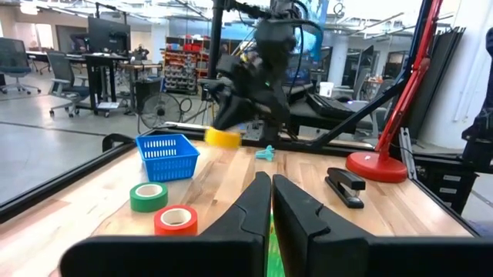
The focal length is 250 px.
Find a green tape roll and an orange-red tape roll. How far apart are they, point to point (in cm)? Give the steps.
Green tape roll: at (148, 192), depth: about 43.3 cm
Orange-red tape roll: at (175, 218), depth: about 37.3 cm
Gap in the image plane: about 7.0 cm
Depth gap = 43.3 - 37.3 = 6.0 cm
Total distance = sqrt(gap in the image plane^2 + depth gap^2) = sqrt(7.0^2 + 6.0^2) = 9.2 cm
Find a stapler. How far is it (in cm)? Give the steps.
Location: (344, 181)
Opposite edges: (338, 195), (358, 175)
Size in pixels = sqrt((358 - 338)^2 + (195 - 175)^2) = 28 px
True size: about 5.5 cm
Depth = focal length * true size / size in pixels = 250 * 5.5 / 28 = 49.1 cm
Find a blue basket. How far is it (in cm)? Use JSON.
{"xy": [170, 161], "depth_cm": 48.9}
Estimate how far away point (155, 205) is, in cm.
40.6
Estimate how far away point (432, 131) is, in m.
3.501
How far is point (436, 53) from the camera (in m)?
3.393
